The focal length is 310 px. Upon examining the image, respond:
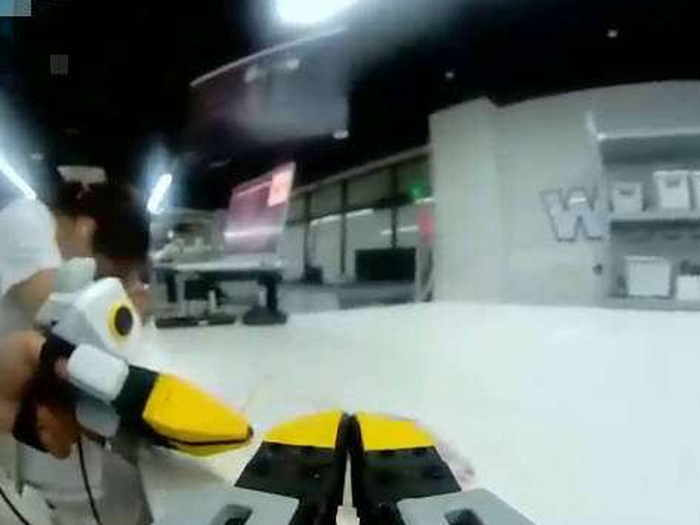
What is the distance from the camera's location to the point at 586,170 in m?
2.117

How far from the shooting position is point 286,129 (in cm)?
74.2

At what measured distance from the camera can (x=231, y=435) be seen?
0.115 meters

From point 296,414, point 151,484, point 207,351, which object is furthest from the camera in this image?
point 207,351

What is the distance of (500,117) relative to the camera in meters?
2.709

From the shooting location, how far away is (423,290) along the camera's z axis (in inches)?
117.74

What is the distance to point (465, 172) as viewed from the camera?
283.7 centimetres

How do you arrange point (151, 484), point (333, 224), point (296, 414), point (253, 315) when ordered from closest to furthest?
point (151, 484), point (296, 414), point (253, 315), point (333, 224)

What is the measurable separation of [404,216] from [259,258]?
11.366 feet

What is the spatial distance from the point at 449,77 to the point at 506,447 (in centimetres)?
321.0

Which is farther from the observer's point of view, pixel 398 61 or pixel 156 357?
pixel 398 61

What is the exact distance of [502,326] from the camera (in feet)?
2.164

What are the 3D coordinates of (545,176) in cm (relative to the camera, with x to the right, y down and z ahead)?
(179.4, -79.2, 240.6)

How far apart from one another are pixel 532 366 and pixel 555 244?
2540mm

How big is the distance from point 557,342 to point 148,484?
23.79 inches

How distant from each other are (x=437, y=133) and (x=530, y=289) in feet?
6.052

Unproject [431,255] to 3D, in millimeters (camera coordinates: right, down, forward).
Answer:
(801, -74, 3023)

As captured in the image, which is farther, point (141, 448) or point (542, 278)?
point (542, 278)

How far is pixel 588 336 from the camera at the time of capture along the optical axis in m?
0.485

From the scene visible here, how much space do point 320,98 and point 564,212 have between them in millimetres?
2519

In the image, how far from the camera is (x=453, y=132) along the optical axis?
294.1 cm

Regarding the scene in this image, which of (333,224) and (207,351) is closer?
(207,351)

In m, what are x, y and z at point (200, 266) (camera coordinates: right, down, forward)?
(-0.306, 0.008, 0.594)
